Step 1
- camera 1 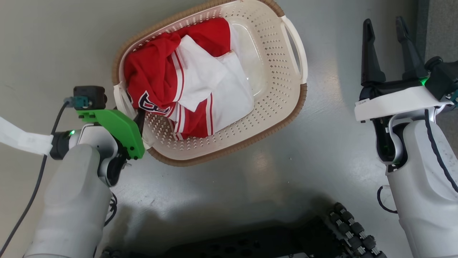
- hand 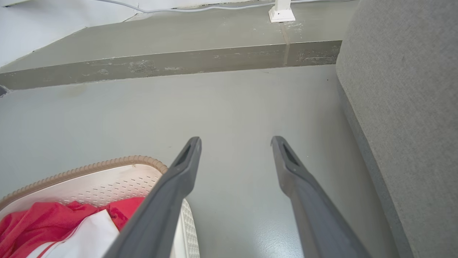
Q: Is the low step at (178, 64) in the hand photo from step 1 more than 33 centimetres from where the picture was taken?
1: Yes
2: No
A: 1: Yes
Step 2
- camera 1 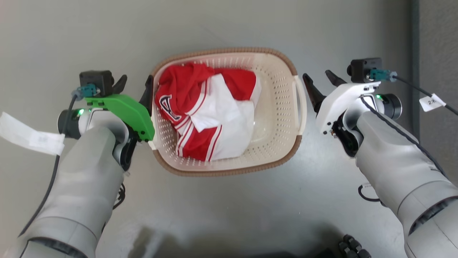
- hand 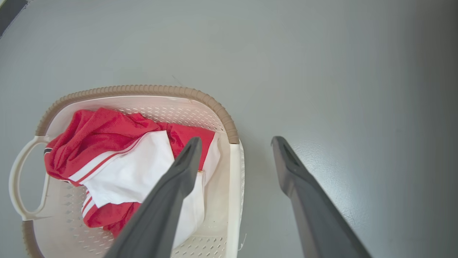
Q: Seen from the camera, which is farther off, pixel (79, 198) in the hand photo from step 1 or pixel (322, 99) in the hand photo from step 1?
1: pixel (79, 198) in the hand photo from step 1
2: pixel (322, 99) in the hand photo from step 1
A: 2: pixel (322, 99) in the hand photo from step 1
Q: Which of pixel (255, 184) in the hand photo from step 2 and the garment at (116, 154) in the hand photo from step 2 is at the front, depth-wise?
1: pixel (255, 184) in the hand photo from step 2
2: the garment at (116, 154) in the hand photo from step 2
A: 2: the garment at (116, 154) in the hand photo from step 2
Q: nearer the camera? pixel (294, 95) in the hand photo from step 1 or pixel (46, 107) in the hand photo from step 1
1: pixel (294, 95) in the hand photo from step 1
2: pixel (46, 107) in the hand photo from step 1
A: 1: pixel (294, 95) in the hand photo from step 1
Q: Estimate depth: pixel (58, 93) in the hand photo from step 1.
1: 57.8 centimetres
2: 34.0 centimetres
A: 1: 57.8 centimetres
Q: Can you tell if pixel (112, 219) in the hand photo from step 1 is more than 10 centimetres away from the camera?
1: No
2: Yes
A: 2: Yes
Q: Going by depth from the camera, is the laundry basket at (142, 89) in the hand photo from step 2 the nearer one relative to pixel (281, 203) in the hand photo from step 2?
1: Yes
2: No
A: 1: Yes
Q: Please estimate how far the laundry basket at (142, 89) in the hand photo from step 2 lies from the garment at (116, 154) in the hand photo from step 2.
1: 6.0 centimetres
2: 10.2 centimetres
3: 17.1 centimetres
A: 2: 10.2 centimetres
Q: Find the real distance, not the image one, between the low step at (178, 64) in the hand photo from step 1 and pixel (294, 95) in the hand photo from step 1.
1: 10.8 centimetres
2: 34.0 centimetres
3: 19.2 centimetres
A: 2: 34.0 centimetres
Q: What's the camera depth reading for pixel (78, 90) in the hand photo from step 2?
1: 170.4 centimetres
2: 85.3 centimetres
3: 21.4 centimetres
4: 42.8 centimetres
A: 4: 42.8 centimetres
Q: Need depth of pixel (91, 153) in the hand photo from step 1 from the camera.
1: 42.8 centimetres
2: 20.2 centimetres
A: 1: 42.8 centimetres
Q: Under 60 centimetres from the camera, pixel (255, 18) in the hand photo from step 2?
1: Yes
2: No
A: 1: Yes
